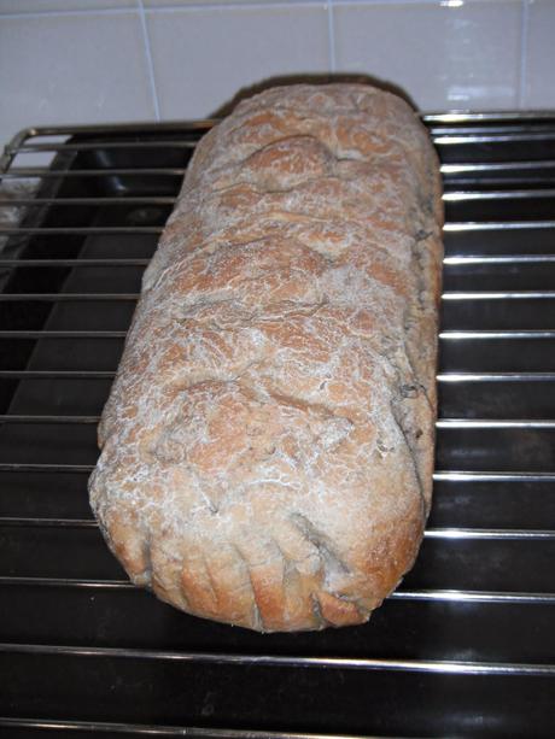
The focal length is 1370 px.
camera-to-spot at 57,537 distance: 23.6 in
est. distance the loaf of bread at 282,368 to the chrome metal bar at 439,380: 4.3 in
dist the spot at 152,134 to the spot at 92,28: 2.8 in
